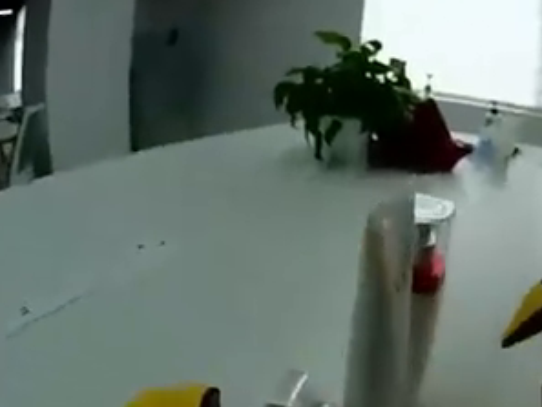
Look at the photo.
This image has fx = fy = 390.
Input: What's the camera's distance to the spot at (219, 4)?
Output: About 10ft from the camera.
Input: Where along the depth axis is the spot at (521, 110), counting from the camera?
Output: The spot at (521, 110) sits about 6ft away.
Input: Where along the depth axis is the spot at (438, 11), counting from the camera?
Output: Roughly 7ft.
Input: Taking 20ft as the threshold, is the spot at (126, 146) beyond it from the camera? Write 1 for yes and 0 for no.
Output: 0
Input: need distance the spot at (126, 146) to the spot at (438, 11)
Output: roughly 8ft
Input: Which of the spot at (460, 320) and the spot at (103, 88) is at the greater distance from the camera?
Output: The spot at (103, 88) is farther.
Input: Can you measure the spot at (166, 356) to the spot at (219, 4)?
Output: ~10ft
